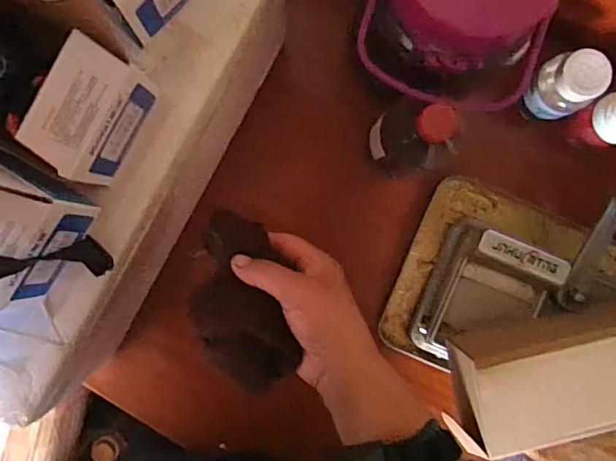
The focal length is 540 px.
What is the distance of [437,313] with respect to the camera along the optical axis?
54.8cm

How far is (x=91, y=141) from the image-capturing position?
0.32 metres

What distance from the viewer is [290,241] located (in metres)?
0.41

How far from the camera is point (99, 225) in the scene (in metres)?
0.38

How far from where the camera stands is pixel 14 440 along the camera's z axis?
832mm

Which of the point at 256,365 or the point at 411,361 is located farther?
the point at 411,361

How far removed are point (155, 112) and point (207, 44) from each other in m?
0.06

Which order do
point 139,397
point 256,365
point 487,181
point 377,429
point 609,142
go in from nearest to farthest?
point 377,429 → point 256,365 → point 609,142 → point 139,397 → point 487,181

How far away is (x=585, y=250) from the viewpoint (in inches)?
20.95

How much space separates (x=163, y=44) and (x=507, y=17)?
245 millimetres

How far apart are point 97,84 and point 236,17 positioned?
0.424 ft

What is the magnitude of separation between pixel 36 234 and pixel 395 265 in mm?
375

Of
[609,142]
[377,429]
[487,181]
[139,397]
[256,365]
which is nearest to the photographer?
[377,429]

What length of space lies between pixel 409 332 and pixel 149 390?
29.0cm

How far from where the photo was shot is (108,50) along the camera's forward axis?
0.30 meters

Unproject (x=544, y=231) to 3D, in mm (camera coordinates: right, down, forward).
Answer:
(260, 1, 590)

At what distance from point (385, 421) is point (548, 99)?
0.36m

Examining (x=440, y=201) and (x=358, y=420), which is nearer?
(x=358, y=420)

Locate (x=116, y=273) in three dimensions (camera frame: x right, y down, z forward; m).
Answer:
(-0.142, 0.032, 0.397)

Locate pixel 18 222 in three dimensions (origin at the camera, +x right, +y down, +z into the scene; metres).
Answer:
(-0.159, -0.004, 0.294)

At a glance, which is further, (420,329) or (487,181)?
(487,181)

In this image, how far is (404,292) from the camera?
0.59m

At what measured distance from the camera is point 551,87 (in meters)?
0.52
